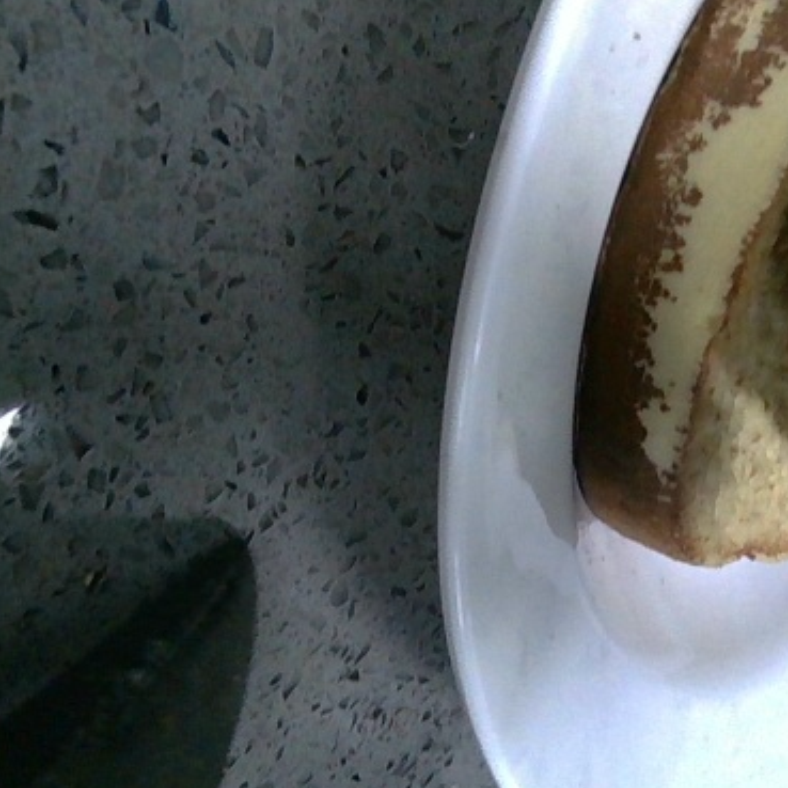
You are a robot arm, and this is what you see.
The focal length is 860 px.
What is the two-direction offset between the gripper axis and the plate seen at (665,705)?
right: 2.0cm, down: 4.1cm

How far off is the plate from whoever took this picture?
13.9cm

